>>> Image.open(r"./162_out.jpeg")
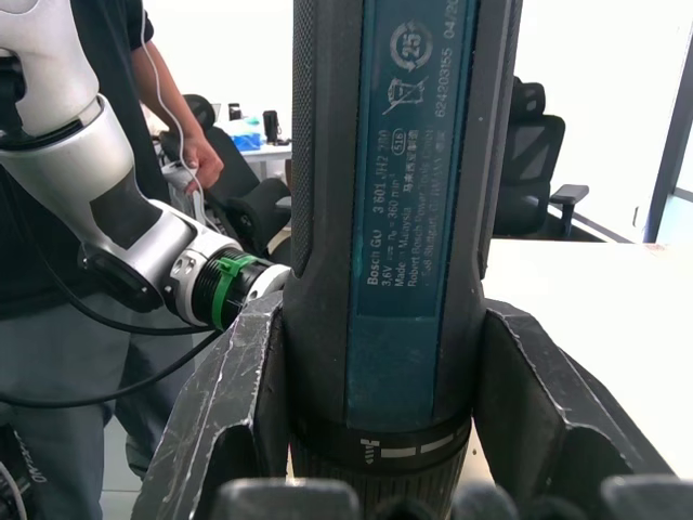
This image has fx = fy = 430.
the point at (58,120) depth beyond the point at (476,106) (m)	0.150
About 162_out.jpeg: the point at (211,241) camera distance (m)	0.280
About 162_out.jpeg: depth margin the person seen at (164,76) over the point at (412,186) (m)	0.744
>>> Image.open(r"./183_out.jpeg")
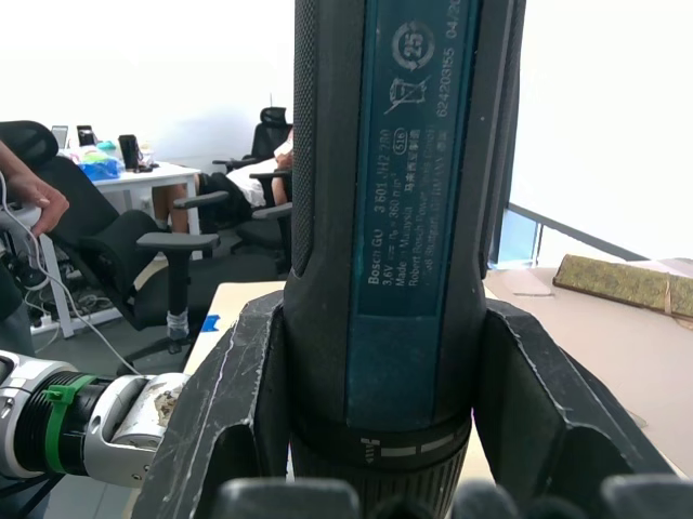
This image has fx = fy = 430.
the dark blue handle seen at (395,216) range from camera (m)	0.063
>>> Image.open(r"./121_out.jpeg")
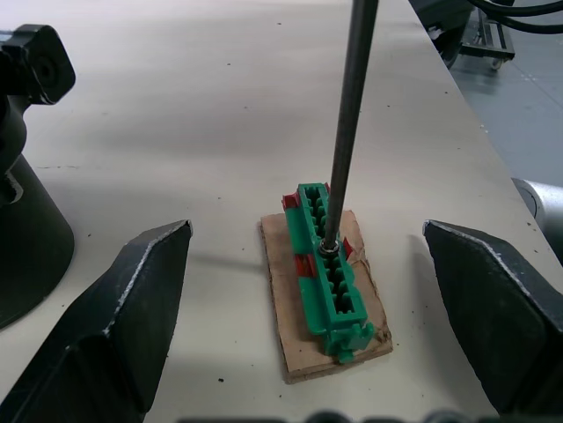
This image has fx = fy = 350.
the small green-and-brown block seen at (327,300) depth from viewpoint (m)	0.080
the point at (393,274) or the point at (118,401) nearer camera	point at (118,401)
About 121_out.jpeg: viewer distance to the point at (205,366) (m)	0.083
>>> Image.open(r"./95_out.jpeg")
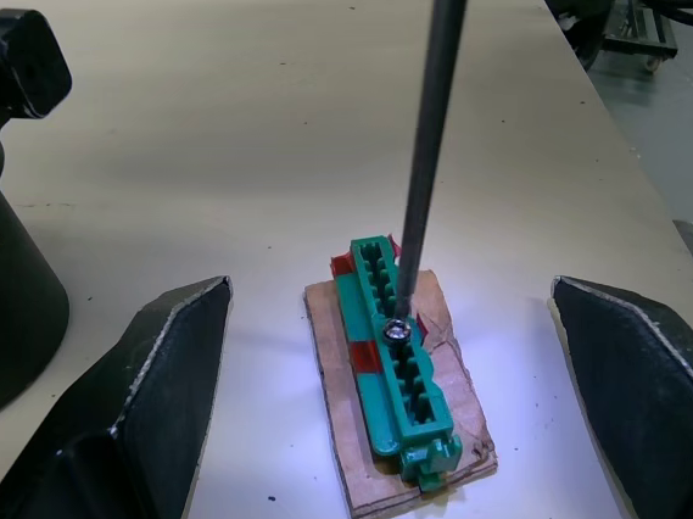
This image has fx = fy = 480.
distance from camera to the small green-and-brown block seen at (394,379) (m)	0.082
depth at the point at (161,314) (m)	0.081
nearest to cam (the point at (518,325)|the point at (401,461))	point at (401,461)
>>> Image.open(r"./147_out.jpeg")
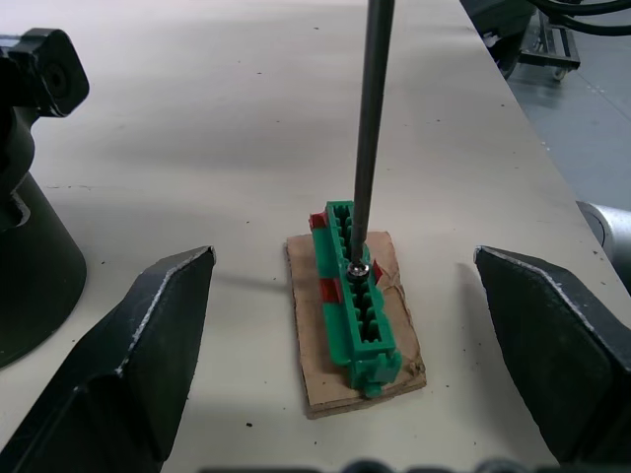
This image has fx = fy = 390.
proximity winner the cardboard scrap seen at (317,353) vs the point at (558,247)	cardboard scrap seen at (317,353)
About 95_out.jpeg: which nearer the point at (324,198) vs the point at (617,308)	point at (617,308)
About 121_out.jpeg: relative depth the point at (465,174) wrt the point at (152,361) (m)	0.053
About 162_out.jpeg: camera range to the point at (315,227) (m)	0.067
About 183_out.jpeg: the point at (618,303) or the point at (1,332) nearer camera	point at (618,303)
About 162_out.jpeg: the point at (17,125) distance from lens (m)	0.202
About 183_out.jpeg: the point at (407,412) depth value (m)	0.073
